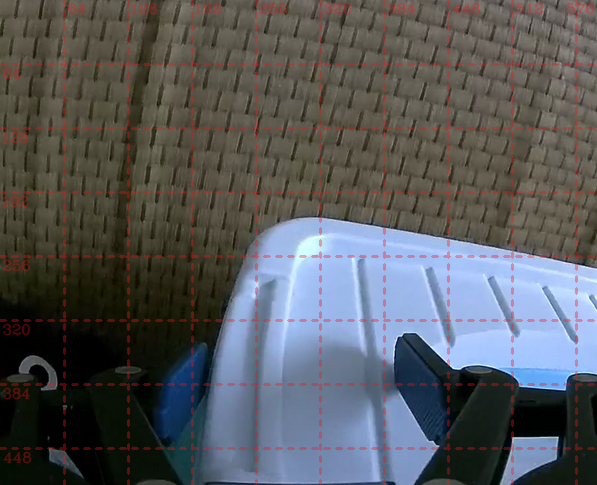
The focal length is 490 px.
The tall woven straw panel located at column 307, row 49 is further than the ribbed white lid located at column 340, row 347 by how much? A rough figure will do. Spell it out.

four inches

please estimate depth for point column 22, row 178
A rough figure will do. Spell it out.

eleven inches

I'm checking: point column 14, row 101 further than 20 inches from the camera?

nope

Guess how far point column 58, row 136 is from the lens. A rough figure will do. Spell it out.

eleven inches

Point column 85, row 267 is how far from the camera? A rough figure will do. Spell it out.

twelve inches

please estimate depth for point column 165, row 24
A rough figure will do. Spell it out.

ten inches

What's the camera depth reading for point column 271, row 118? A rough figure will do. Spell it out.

eleven inches

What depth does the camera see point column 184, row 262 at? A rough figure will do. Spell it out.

twelve inches

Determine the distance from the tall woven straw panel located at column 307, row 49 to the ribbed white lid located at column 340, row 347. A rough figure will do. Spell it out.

seven inches

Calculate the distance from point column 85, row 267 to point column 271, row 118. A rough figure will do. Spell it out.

six inches

